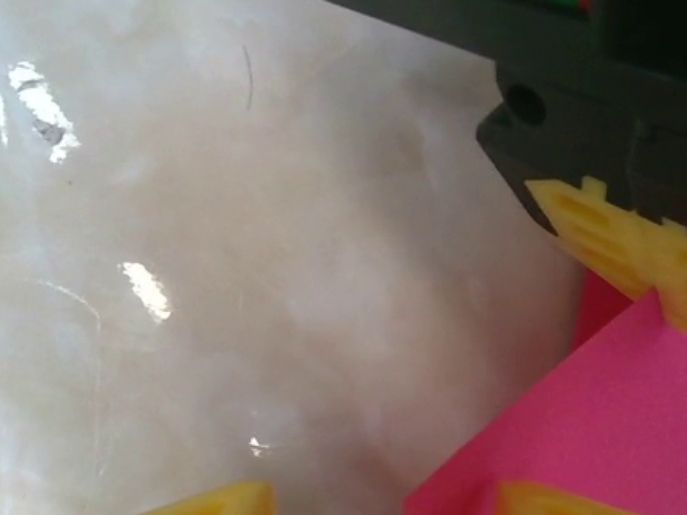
Need depth of the spot at x=312, y=311 from the camera. Use inches. Format: JSON
=> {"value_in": 5.0}
From the camera's point of view, is the spot at x=550, y=284 or the spot at x=52, y=300 farther away? Format: JSON
=> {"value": "spot at x=550, y=284"}
For the log: distance between the spot at x=312, y=311 and the spot at x=95, y=259 (inches)? Format: JSON
=> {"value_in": 1.7}
Distance from camera to the spot at x=65, y=511: does it exceed 7 in? Format: JSON
=> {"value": false}
How far from the camera would you say the spot at x=95, y=259 is (inches)? Format: JSON
=> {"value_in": 4.7}
How far is the spot at x=52, y=300 away from the spot at x=131, y=169 (inches)? Format: JSON
=> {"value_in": 1.1}
